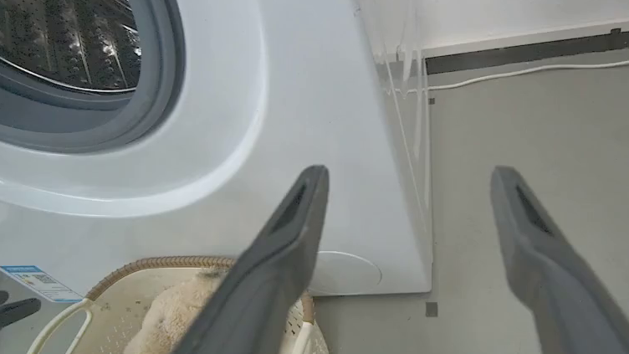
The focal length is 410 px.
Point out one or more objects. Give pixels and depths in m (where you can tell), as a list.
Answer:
- white cable (600,66)
- grey door seal (157,41): 0.332 m

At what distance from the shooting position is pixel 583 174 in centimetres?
58.7

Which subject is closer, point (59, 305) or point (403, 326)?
point (403, 326)

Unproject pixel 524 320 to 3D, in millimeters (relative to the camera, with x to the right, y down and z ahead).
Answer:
(263, 183, 487)

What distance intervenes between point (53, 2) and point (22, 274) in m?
0.387

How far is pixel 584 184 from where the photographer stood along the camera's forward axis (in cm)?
57.5

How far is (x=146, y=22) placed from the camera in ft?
1.050

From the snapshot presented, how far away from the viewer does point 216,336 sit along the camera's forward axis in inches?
2.71

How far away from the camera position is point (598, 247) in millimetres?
508

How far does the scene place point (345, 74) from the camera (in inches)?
11.68

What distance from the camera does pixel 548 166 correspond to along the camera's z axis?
621 millimetres

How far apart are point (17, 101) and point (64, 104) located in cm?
4.1

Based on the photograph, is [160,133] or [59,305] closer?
[160,133]

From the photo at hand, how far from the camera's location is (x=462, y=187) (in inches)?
25.80

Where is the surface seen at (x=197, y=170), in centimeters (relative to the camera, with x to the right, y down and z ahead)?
(-11.5, -0.8, 43.9)

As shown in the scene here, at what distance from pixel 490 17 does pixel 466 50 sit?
0.270 feet

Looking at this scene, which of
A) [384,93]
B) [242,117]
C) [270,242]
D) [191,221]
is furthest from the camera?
[191,221]

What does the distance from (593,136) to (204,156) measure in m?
0.615
